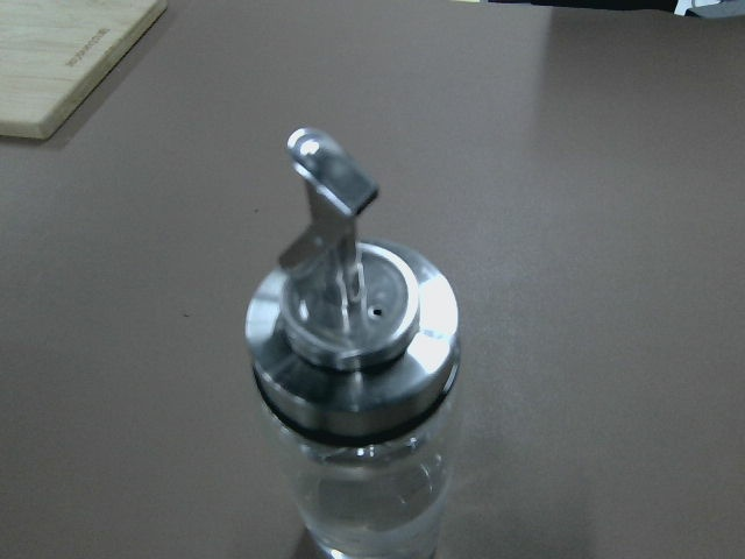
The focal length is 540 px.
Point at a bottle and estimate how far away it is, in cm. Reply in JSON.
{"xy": [353, 320], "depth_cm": 11.6}
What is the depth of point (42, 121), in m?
0.441
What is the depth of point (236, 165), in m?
0.418
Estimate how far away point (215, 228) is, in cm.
37.6
